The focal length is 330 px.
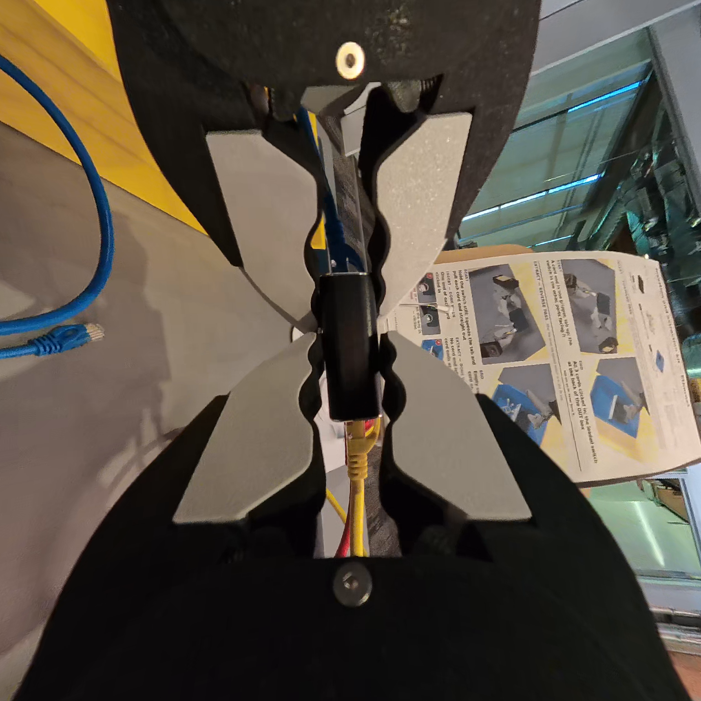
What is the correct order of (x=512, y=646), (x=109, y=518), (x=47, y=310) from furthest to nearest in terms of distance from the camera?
(x=47, y=310) → (x=109, y=518) → (x=512, y=646)

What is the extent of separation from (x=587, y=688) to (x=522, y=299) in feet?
1.416

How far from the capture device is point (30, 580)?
0.191m

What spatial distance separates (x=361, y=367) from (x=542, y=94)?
12.546ft

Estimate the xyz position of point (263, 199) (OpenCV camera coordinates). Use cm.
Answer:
(-2.5, -4.3, 9.4)

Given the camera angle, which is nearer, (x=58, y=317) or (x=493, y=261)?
(x=58, y=317)

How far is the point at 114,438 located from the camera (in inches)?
9.58

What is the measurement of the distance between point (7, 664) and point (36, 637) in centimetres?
1.3

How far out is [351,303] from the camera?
125 mm

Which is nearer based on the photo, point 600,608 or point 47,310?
point 600,608

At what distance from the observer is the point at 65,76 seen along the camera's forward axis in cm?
18.3

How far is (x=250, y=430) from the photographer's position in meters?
0.083

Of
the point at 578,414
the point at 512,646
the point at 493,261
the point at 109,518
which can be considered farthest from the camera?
the point at 493,261

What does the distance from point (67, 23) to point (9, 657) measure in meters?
0.434

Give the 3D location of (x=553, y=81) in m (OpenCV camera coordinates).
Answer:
(1.710, -2.255, 2.762)

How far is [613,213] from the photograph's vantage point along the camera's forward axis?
13.995 ft

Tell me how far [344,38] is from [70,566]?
30.0 cm

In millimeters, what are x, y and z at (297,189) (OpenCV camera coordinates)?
(-15, -45, 94)

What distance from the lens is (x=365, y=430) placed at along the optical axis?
146mm

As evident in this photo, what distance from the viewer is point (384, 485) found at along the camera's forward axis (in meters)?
0.076

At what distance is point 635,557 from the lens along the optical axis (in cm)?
320.4

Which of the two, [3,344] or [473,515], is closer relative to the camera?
[473,515]

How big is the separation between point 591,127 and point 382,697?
17.475ft
